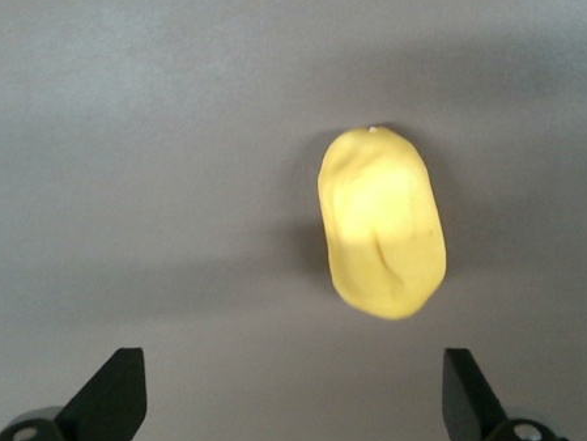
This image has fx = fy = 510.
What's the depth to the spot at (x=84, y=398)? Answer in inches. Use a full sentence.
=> From where the picture was taken, the spot at (x=84, y=398) is about 4.9 inches away.
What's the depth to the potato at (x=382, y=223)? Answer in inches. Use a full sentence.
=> From where the picture was taken, the potato at (x=382, y=223) is about 8.1 inches away.
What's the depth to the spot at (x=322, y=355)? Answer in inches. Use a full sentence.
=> From where the picture was taken, the spot at (x=322, y=355) is about 11.3 inches away.
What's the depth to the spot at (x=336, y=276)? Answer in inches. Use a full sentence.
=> From where the picture was taken, the spot at (x=336, y=276) is about 9.0 inches away.
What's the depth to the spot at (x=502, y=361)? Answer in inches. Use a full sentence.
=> From where the picture was taken, the spot at (x=502, y=361) is about 11.0 inches away.
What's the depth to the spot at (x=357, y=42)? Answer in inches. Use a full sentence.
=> From where the picture was taken, the spot at (x=357, y=42) is about 9.4 inches away.
